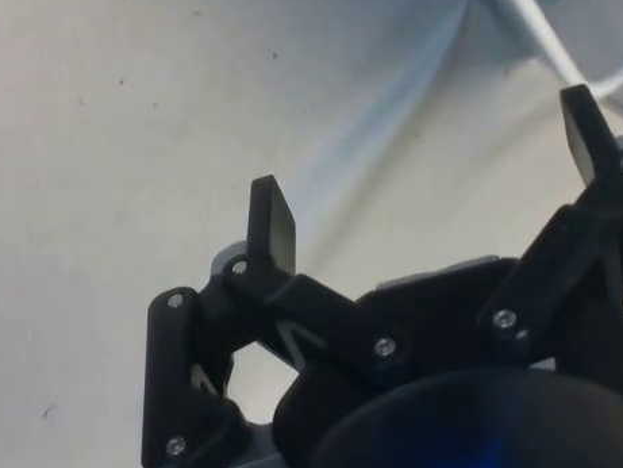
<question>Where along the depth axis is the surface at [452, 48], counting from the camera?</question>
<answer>~22.4 inches</answer>
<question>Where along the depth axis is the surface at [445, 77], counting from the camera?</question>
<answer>~22.9 inches</answer>
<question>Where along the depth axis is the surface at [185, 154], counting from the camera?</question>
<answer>~22.2 inches</answer>
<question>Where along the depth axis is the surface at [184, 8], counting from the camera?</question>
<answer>~20.5 inches</answer>
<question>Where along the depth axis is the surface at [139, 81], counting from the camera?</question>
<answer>~21.1 inches</answer>
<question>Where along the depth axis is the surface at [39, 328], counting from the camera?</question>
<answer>~23.7 inches</answer>
